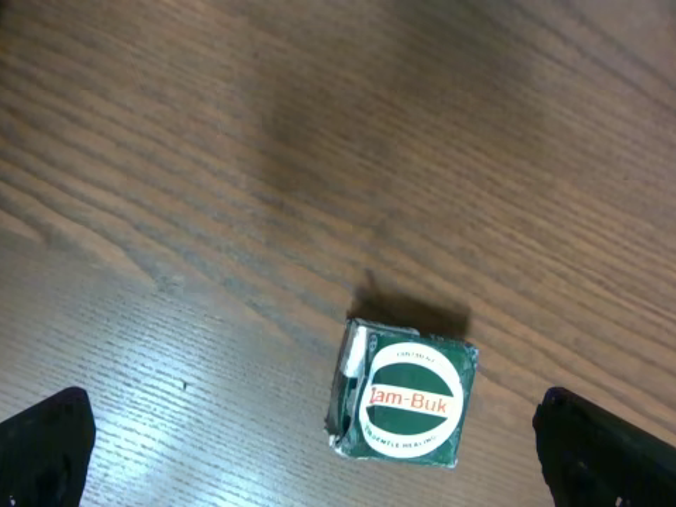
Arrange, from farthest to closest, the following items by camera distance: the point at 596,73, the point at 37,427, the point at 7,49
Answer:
the point at 596,73 → the point at 7,49 → the point at 37,427

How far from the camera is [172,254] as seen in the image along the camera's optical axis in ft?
0.748

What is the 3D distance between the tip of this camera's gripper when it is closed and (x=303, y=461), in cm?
16.7

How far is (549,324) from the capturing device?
0.846ft

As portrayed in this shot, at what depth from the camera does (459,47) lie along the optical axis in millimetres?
244

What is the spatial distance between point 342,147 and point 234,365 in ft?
0.415

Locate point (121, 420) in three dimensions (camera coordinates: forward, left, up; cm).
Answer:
(22.8, 11.1, -8.6)

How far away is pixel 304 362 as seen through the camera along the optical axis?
240 mm

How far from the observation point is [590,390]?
263 millimetres

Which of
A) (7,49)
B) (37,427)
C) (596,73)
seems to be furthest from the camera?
(596,73)

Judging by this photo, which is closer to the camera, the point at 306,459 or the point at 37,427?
the point at 37,427

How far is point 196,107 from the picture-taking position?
22.6 centimetres

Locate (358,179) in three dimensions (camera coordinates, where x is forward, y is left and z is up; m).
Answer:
(0.239, -0.010, 0.038)

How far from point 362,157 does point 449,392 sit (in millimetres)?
125

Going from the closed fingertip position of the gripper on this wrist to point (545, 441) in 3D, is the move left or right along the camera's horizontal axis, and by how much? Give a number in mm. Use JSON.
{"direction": "right", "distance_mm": 48}

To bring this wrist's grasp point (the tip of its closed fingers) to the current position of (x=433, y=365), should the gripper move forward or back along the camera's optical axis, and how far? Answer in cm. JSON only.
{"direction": "forward", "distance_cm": 12.7}

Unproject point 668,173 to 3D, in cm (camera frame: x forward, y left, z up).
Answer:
(26.3, -18.3, 4.4)

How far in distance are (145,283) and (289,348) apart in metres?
0.081

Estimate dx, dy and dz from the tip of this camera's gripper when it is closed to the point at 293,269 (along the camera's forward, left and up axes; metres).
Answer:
(0.142, 0.017, 0.025)

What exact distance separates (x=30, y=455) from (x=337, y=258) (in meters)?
0.177

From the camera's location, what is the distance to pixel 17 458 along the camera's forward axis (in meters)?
0.070

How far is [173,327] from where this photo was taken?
23.0 centimetres

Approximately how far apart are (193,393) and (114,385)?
0.132ft

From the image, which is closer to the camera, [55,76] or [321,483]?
[55,76]

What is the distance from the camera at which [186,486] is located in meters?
0.234

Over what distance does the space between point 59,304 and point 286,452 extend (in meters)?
0.139
